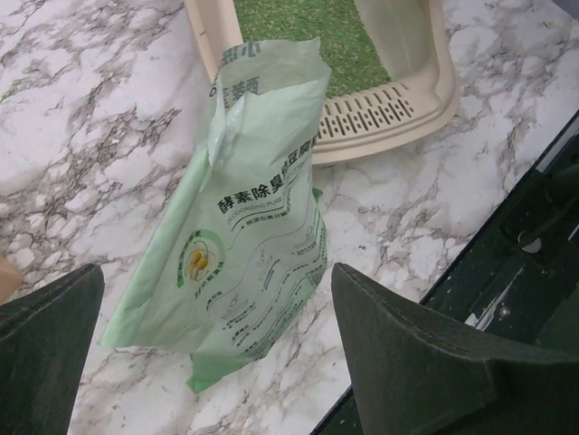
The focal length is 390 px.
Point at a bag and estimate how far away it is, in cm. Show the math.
Position in the image: (230, 271)
Edges: (190, 356), (319, 56)
Apparent span = sqrt((319 - 190)^2 + (356 - 56)^2) = 327 px
Real span: about 24.7 cm
Distance from the camera = focal length * real span / apparent span = 390 * 24.7 / 327 = 29.5 cm
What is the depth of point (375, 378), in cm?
10.5
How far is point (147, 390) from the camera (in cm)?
41.7
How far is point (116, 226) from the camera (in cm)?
45.8
